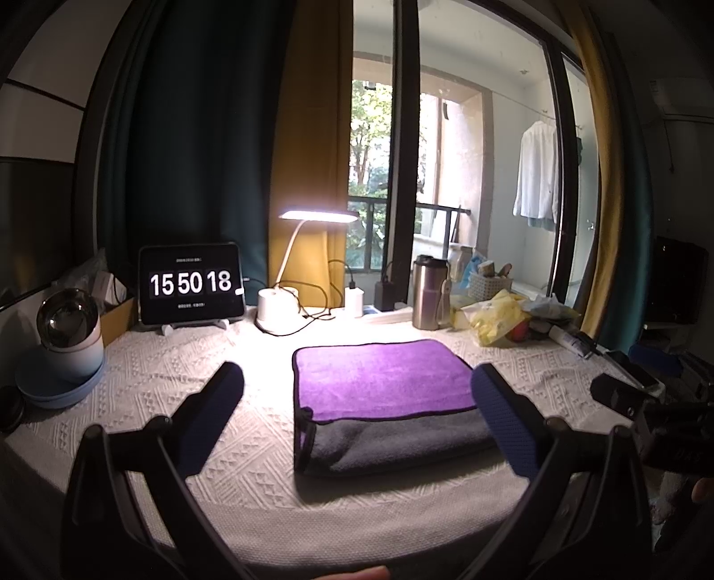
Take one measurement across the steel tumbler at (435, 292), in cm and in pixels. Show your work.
Physical size ≈ 8.4 cm
Opposite edges: (413, 292), (450, 293)
Size in the image = √((450 − 413)² + (293 − 292)²) = 37 px
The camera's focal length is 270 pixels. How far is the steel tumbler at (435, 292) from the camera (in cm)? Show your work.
Distance from the camera = focal length × physical size / size in the image = 270 × 8.4 / 37 = 61.3 cm
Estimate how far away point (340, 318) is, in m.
0.63
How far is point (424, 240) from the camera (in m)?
2.86
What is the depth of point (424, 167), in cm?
284.8
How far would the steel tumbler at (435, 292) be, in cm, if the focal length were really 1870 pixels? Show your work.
Distance from the camera = focal length × physical size / size in the image = 1870 × 8.4 / 37 = 424.5 cm
